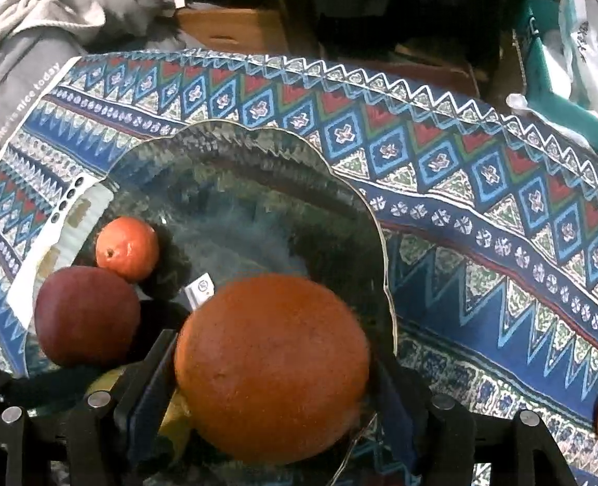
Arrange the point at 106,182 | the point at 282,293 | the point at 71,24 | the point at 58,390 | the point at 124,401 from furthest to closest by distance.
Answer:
1. the point at 71,24
2. the point at 106,182
3. the point at 58,390
4. the point at 282,293
5. the point at 124,401

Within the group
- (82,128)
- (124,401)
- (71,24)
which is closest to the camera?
(124,401)

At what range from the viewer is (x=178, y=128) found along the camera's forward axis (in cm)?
25.9

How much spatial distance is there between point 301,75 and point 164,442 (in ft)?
0.85

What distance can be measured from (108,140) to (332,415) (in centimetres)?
32.3

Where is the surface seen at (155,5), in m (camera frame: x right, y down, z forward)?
(-0.316, -0.560, 0.540)

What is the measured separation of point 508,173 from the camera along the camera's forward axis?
0.17 meters

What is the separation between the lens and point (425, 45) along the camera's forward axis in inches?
21.91

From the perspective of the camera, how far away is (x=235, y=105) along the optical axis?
243 mm

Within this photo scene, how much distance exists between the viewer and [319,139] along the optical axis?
0.722ft

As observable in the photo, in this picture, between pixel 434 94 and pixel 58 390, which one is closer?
pixel 58 390

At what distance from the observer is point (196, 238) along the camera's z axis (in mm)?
216

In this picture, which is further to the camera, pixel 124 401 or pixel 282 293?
pixel 282 293

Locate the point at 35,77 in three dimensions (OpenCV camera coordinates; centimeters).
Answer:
(-40.3, -27.0, 32.4)

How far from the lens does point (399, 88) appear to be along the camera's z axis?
0.692 feet

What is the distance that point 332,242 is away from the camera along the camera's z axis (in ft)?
0.62

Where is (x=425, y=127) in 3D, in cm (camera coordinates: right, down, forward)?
(8.9, -8.0, 20.1)

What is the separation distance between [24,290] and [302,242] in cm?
26.8

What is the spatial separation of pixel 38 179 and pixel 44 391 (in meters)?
0.29

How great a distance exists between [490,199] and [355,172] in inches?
3.53

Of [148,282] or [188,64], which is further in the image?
[188,64]

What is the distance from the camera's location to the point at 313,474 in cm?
13.0

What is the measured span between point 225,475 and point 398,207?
0.620 ft
